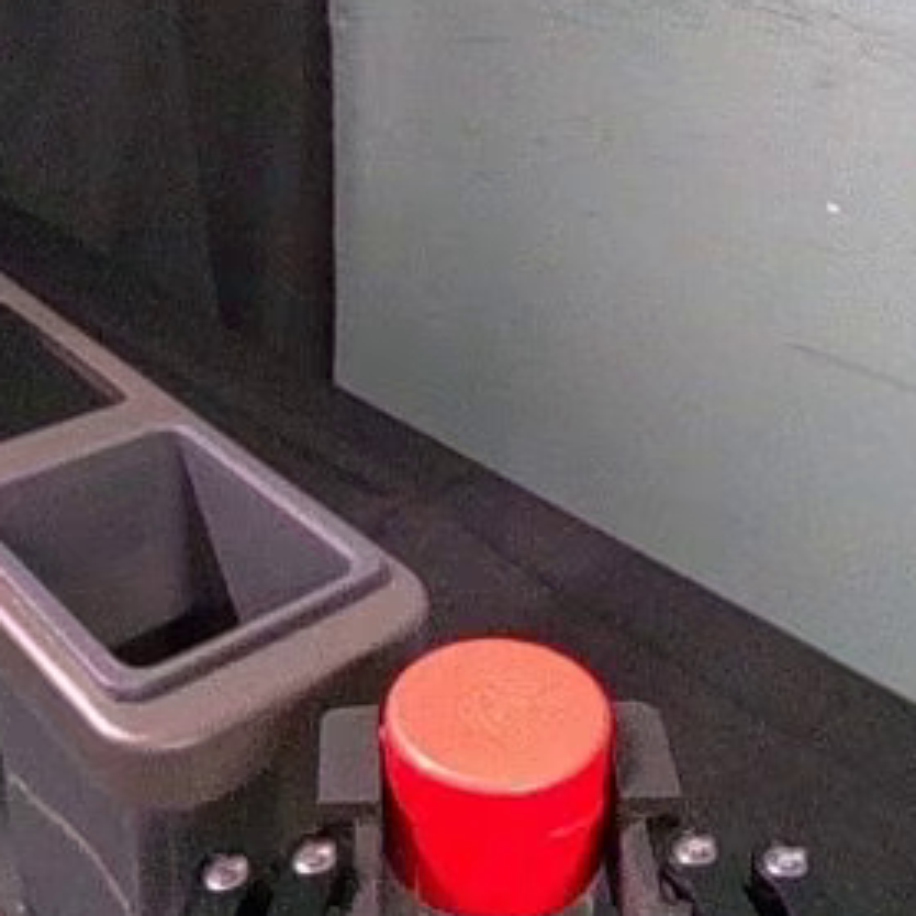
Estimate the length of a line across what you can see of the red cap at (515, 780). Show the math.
True span ≈ 2.3 cm
Edge pixels: (387, 780), (607, 780)
Span in pixels = 607 − 387 = 220 px
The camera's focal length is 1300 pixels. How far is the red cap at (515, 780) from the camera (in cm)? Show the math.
Depth = focal length × true span / span in pixels = 1300 × 2.3 / 220 = 13.6 cm
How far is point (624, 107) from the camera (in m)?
0.81
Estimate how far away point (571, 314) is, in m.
0.90
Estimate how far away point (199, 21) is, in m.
0.95
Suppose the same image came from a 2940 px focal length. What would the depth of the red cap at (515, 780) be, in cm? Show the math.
Depth = focal length × true span / span in pixels = 2940 × 2.3 / 220 = 30.7 cm
